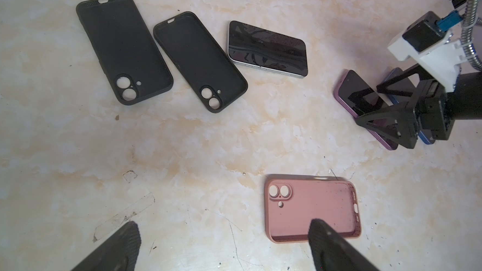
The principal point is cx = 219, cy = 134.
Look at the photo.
Tell me where the blue phone is, measured from the fingertips: x, y, z in inches, camera axes x right, y down, z forward. (13.2, -4.9, 9.5)
